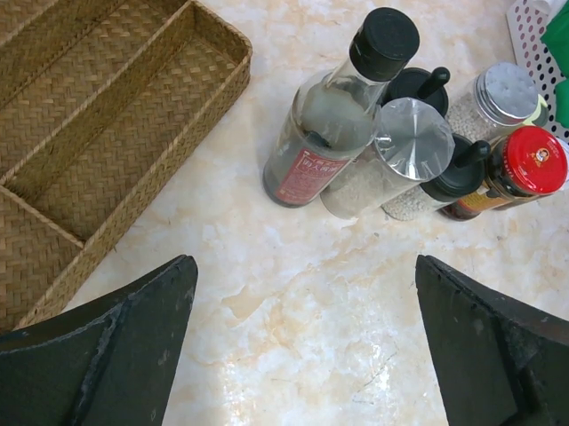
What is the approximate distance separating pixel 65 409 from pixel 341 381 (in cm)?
36.3

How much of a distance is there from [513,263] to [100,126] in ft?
1.631

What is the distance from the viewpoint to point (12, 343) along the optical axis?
6.8cm

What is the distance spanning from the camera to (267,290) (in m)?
0.397

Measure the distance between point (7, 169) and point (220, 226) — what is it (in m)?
0.206

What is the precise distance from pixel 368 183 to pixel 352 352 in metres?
0.188

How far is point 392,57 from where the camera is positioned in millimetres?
189

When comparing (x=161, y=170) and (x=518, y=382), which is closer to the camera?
(x=518, y=382)

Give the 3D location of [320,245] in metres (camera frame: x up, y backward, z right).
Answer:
(-0.035, -0.419, 0.040)

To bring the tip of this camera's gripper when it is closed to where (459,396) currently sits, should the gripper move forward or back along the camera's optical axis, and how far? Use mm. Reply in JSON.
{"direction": "back", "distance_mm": 45}

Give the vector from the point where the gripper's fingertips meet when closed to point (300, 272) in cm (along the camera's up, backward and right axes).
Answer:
(-4.3, -26.0, 1.0)

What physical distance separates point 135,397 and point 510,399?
8.7cm

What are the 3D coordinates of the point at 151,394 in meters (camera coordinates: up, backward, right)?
(-0.050, -0.107, -0.037)

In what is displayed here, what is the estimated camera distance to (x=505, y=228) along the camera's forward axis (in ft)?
1.545

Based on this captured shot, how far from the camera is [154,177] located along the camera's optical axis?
1.160 feet

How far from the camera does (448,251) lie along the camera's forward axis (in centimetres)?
44.8

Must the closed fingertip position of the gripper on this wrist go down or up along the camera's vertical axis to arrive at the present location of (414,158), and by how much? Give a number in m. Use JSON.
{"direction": "up", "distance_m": 0.061}

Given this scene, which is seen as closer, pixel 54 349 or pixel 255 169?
pixel 54 349

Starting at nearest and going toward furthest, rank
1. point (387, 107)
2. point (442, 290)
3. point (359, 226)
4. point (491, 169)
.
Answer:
point (442, 290), point (387, 107), point (491, 169), point (359, 226)

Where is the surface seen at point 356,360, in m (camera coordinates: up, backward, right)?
(-0.155, -0.398, 0.075)

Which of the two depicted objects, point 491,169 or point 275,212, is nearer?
point 491,169

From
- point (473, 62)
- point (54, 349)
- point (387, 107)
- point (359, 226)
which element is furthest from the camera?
point (473, 62)

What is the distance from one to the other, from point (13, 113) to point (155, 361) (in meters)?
0.386

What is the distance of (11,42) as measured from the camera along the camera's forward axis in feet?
1.137

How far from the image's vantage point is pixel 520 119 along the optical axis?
324mm

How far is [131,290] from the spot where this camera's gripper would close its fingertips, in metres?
0.066

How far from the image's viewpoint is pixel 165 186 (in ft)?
1.318
